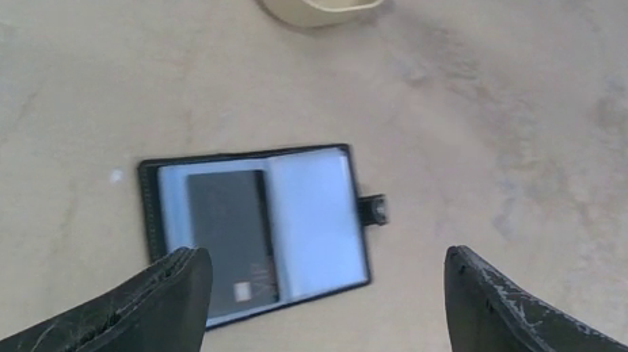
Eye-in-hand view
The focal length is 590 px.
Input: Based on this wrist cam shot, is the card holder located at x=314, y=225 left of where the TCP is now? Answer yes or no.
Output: yes
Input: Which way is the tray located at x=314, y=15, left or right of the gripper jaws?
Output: Should be left.
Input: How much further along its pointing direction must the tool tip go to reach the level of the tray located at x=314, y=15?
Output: Approximately 10.2 in.
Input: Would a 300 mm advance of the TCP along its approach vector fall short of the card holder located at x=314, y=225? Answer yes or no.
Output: no
